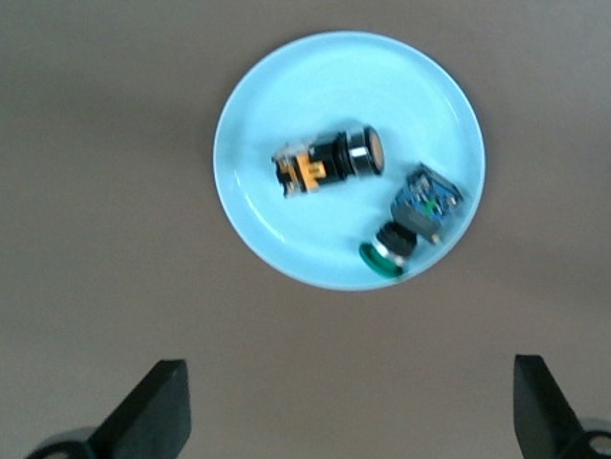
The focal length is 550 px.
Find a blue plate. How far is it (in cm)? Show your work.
Position in the image: (348, 81)
Endpoints: (215, 160), (483, 160)
Size in the image = 483 − 215 = 268 px
Real size ≈ 18.4 cm
Depth = focal length × real size ÷ size in the image = 550 × 18.4 ÷ 268 = 37.8 cm
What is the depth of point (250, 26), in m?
0.364
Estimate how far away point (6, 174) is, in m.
0.390
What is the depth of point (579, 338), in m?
0.446
